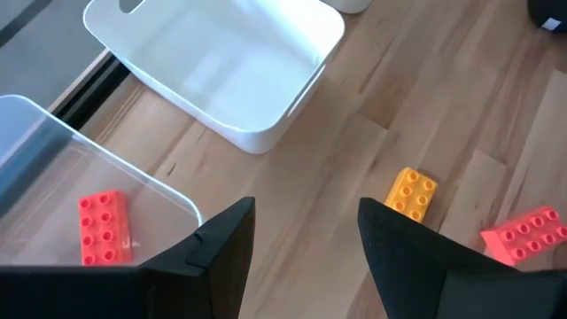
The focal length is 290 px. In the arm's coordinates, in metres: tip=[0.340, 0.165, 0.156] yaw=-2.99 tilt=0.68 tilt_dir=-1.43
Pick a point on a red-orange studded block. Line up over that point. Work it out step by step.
Red-orange studded block: pixel (532, 233)
Where the gripper would land: (295, 241)
Gap right in the picture ~ 0.210 m
Gap up in the picture ~ 0.004 m
Picture right, in the arm's axes = (cos(yaw), sin(yaw)) = (cos(-2.99), sin(-2.99)) = (-0.989, -0.151)
Picture up, in the arm's axes = (-sin(yaw), cos(yaw)) = (0.151, -0.989)
Move = gap right * picture right + gap up * picture up = 0.210 * (-0.989, -0.151) + 0.004 * (0.151, -0.989) = (-0.207, -0.036) m
Goal = tip + move = (0.340, 0.165) + (-0.207, -0.036) = (0.133, 0.129) m
Distance to move = sqrt((-0.207)**2 + (-0.036)**2) = 0.210 m
Lined up to begin with (within 0.02 m)? 0.210 >= 0.02, so no
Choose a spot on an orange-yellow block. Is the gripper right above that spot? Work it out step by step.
Orange-yellow block: pixel (408, 199)
Where the gripper would land: (295, 241)
Gap right in the picture ~ 0.102 m
Gap up in the picture ~ 0.034 m
Picture right, in the arm's axes = (cos(yaw), sin(yaw)) = (cos(-2.99), sin(-2.99)) = (-0.989, -0.151)
Picture up, in the arm's axes = (-sin(yaw), cos(yaw)) = (0.151, -0.989)
Move = gap right * picture right + gap up * picture up = 0.102 * (-0.989, -0.151) + 0.034 * (0.151, -0.989) = (-0.096, -0.049) m
Goal = tip + move = (0.340, 0.165) + (-0.096, -0.049) = (0.244, 0.116) m
Distance to move = sqrt((-0.096)**2 + (-0.049)**2) = 0.108 m
Lined up (within 0.02 m)? 0.108 >= 0.02, so no
